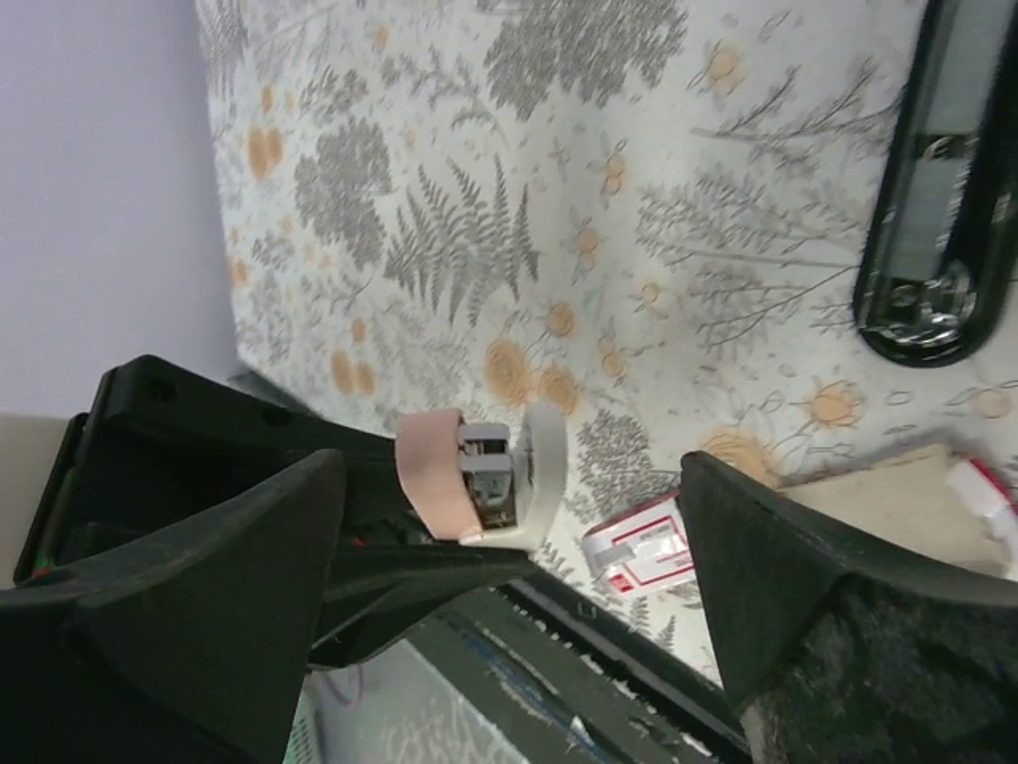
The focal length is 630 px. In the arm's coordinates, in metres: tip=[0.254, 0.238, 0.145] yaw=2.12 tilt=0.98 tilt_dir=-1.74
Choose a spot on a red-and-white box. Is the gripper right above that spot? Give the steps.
Red-and-white box: at (638, 549)
Where the gripper would land: (565, 447)
Offset right in the picture ≈ -0.052 m, ignoring height (the point only appears right of the landing spot because of the viewpoint)
Offset up in the picture ≈ -0.096 m
Picture right, in the arm's axes = (cos(yaw), sin(yaw)) = (cos(2.12), sin(2.12)) = (-0.522, 0.853)
Picture up, in the arm's axes = (-sin(yaw), cos(yaw)) = (-0.853, -0.522)
Move = offset right × picture right + offset up × picture up = -0.052 × (-0.522, 0.853) + (-0.096) × (-0.853, -0.522) = (0.109, 0.006) m
Goal = tip + move = (0.254, 0.238) + (0.109, 0.006) = (0.363, 0.244) m
Distance to move = √(0.109² + 0.006²) = 0.109 m
Lined up (within 0.02 m)? 0.109 ≥ 0.02, so no
